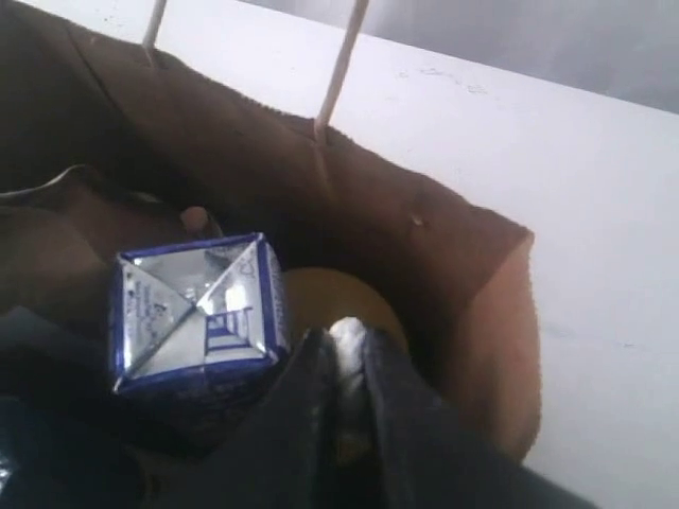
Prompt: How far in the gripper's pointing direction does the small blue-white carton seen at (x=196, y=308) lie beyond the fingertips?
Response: Approximately 0.027 m

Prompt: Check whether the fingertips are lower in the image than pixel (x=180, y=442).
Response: No

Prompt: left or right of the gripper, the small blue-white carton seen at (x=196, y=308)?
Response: Left

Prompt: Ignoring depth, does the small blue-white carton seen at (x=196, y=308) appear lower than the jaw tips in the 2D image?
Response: No

